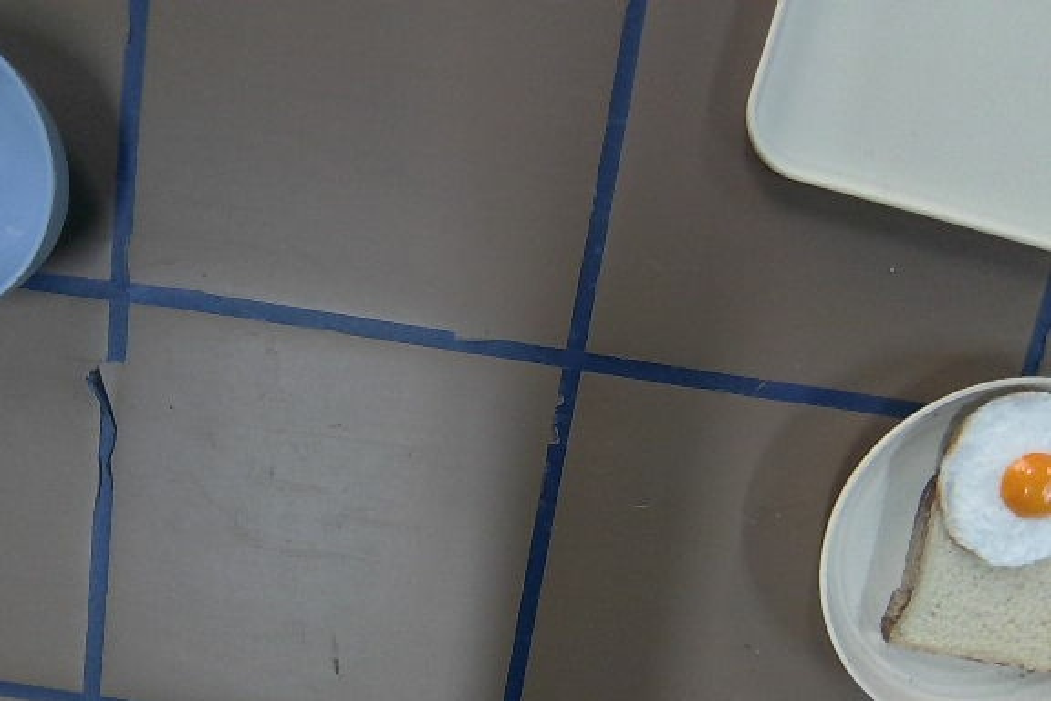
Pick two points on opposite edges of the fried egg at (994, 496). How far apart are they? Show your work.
Real size ≈ 8.7 cm
Endpoints: (994, 400), (994, 564)
Apparent size = 564 − 400 = 164 px
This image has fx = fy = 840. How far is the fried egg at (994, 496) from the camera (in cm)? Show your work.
Distance from the camera = focal length × real size ÷ apparent size = 840 × 8.7 ÷ 164 = 44.6 cm
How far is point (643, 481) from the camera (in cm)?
46.2
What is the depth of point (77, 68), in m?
0.421
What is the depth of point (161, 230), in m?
0.437
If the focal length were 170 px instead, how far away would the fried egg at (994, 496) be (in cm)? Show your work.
Distance from the camera = focal length × real size ÷ apparent size = 170 × 8.7 ÷ 164 = 9.0 cm
